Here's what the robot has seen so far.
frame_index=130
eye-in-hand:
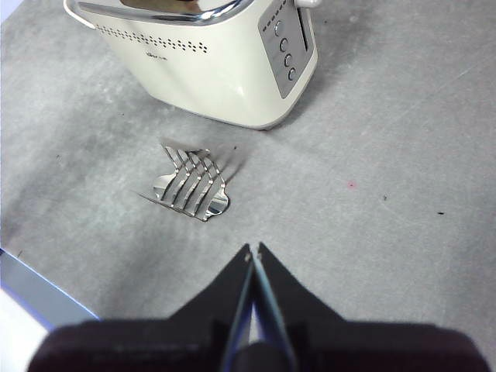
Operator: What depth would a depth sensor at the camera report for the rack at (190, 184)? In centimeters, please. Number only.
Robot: 44.6
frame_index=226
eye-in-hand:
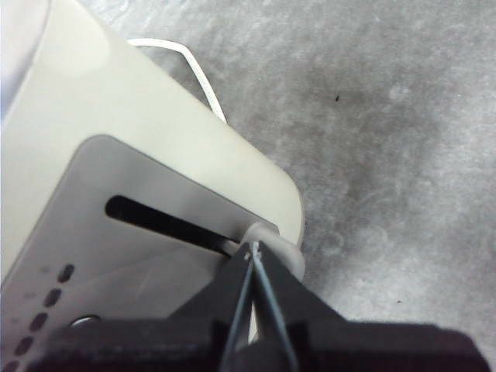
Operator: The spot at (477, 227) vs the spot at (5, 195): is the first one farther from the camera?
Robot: yes
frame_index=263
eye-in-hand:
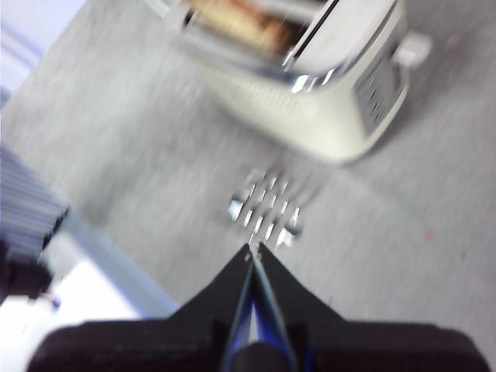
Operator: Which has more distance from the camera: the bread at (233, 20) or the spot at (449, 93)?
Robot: spot at (449, 93)
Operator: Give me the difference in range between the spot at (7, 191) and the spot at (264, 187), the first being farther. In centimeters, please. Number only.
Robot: 100.9
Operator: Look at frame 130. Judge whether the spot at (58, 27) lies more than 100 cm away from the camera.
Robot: no
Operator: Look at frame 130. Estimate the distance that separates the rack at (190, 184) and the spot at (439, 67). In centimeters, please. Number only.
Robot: 33.4
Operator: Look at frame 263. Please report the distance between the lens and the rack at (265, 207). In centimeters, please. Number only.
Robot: 47.0
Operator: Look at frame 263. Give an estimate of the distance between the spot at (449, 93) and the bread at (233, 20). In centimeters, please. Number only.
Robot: 27.8
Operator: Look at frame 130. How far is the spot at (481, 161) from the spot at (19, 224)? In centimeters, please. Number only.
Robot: 59.0
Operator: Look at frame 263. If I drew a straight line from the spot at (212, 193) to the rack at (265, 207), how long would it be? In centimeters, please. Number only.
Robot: 8.9
